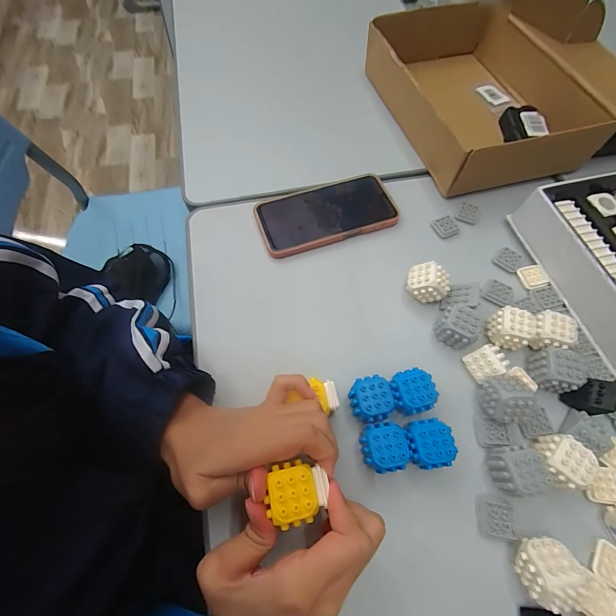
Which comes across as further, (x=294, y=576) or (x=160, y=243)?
(x=160, y=243)

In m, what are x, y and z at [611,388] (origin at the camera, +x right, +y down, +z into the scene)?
(0.270, 0.072, 0.280)

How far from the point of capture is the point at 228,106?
3.722 feet

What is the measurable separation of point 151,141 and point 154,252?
0.94 m

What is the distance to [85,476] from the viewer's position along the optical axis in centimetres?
23.2

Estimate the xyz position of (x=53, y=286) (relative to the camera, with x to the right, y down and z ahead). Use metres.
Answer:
(-0.235, -0.020, 0.290)

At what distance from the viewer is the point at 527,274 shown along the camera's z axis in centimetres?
35.6

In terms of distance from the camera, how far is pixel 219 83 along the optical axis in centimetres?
106.0

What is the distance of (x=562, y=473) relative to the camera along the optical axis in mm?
248

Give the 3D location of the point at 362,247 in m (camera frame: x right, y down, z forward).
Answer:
(0.065, -0.073, 0.380)

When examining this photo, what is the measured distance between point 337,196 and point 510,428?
310 millimetres

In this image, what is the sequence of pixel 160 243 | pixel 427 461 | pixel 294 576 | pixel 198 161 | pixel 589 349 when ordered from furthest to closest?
pixel 198 161 → pixel 160 243 → pixel 589 349 → pixel 427 461 → pixel 294 576

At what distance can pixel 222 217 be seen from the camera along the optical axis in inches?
15.51

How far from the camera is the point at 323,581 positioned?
170 mm

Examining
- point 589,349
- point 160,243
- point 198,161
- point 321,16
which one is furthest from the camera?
point 198,161

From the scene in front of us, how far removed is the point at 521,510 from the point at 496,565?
0.156ft

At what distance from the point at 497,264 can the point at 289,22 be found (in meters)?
0.99

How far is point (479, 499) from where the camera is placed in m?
0.26

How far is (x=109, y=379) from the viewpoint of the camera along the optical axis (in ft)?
0.84

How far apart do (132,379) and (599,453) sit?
0.40 m

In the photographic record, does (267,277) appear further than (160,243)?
No

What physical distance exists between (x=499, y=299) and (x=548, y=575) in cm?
23.5

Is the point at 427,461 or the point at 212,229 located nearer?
the point at 427,461
